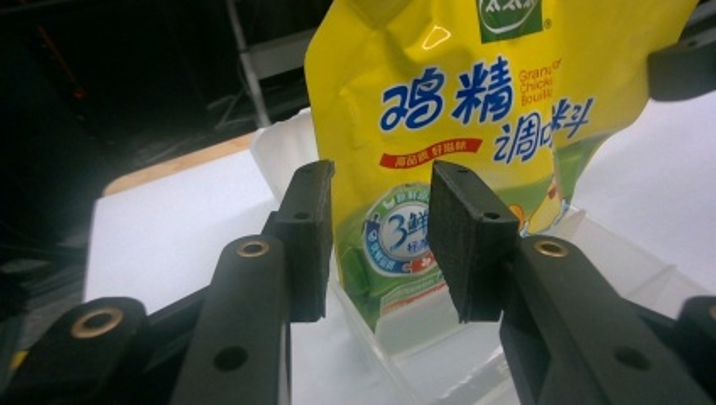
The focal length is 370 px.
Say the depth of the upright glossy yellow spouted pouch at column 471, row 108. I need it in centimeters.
12.9 cm
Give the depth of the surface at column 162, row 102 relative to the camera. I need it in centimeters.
163.8 cm
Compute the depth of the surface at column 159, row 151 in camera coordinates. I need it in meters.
1.718 m
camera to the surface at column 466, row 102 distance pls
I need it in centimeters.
12.7 cm
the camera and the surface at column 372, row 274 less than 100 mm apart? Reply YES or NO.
NO
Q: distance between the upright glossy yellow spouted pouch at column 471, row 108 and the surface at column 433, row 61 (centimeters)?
2.4 cm
